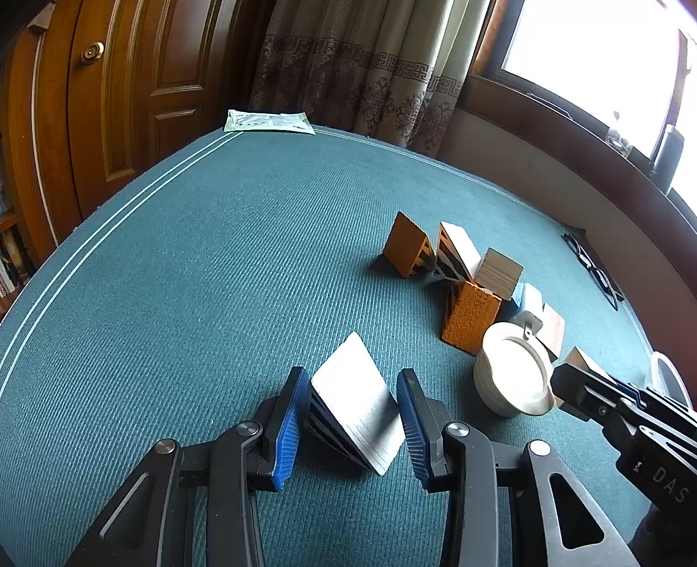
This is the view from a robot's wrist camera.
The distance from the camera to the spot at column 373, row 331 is 16.4 cm.
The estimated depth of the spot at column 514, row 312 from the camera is 17.3 cm.
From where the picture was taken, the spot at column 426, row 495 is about 10.0 cm away.
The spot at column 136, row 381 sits 10.3 cm from the camera.
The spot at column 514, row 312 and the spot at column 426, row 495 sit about 13.4 cm from each other.
